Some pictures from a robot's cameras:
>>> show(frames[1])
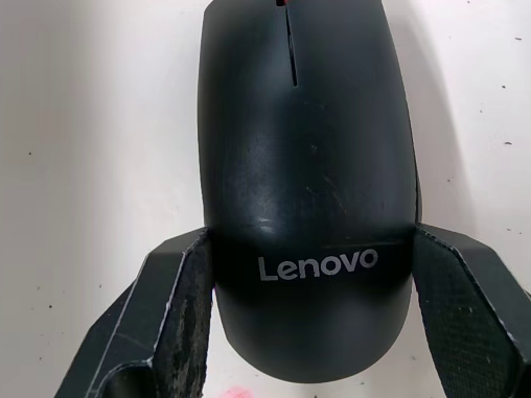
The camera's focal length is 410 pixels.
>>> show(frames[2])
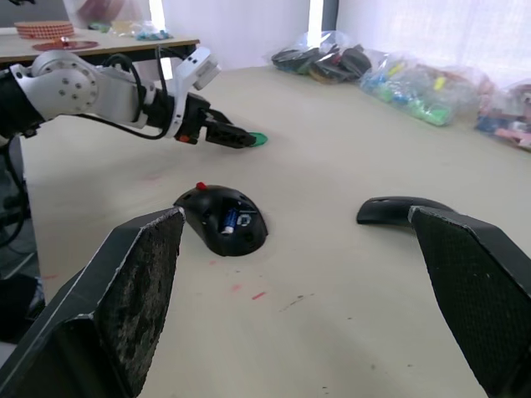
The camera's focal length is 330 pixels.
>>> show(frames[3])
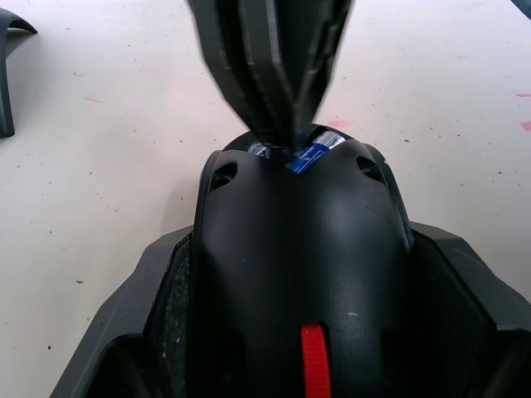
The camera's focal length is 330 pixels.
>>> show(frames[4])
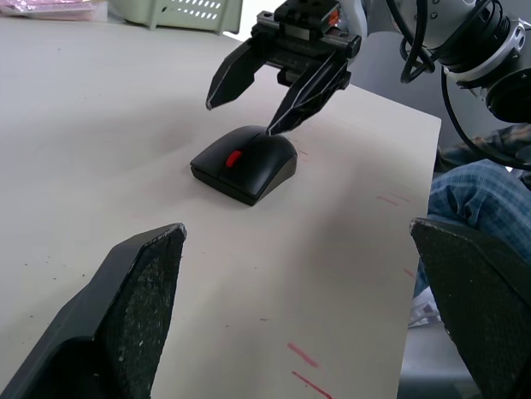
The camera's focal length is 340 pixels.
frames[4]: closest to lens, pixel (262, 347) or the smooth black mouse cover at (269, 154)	Pixel (262, 347).
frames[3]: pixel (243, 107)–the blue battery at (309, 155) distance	2.7 cm.
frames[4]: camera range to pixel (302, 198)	27.2 cm.
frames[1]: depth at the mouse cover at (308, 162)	8.9 cm.
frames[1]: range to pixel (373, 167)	8.9 cm.
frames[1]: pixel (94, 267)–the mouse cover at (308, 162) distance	8.2 cm.
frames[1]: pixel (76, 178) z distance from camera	13.6 cm.
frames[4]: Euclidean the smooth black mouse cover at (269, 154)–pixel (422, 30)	13.9 cm.
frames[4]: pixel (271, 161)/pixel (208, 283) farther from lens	Pixel (271, 161).
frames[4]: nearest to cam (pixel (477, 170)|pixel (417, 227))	Pixel (417, 227).
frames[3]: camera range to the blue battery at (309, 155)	9.5 cm.
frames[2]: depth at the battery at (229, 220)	29.5 cm.
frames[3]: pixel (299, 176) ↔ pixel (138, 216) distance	6.1 cm.
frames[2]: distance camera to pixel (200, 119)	41.6 cm.
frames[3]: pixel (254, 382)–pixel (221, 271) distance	2.5 cm.
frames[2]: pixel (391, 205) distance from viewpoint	31.8 cm.
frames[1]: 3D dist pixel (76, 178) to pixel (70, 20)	6.1 cm.
